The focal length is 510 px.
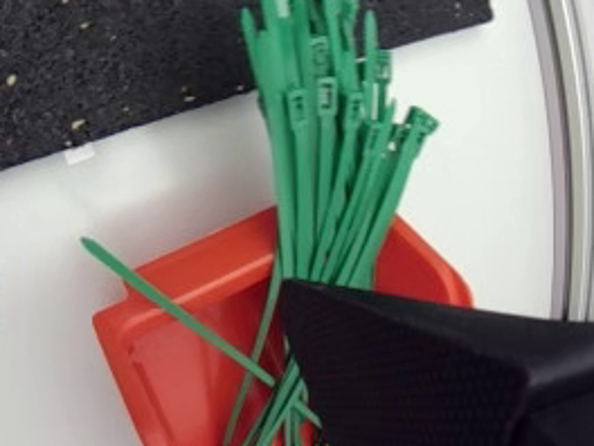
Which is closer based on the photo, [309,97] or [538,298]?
[309,97]

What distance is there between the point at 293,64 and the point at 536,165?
1.102 feet

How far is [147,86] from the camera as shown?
0.758ft

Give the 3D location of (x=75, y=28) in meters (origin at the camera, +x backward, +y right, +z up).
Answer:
(-0.208, -0.100, 0.090)

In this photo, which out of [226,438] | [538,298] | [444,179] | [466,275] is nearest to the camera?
[226,438]

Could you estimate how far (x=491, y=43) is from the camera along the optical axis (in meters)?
0.37

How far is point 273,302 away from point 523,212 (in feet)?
0.96

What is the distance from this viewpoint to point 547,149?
0.44 meters

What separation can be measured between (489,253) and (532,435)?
0.39 meters

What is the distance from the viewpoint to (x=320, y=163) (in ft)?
0.66

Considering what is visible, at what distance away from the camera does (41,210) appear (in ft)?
0.75

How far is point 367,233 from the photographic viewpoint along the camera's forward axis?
233mm

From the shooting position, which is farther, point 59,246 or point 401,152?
point 59,246

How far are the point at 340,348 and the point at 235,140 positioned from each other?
0.20 metres

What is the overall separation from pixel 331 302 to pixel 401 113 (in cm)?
25.6

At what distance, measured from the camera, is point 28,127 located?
206mm

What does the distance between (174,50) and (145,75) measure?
20 mm

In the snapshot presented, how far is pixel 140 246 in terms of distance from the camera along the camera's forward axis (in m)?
0.26

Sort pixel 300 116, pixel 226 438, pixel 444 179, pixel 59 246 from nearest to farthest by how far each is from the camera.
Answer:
pixel 300 116 → pixel 59 246 → pixel 226 438 → pixel 444 179

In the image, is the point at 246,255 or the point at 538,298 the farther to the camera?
the point at 538,298

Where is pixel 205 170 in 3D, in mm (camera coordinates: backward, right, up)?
(-267, -48, 28)

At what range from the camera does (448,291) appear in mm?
214

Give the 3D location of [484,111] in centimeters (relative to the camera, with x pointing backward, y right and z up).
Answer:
(-37.5, 15.1, 7.9)
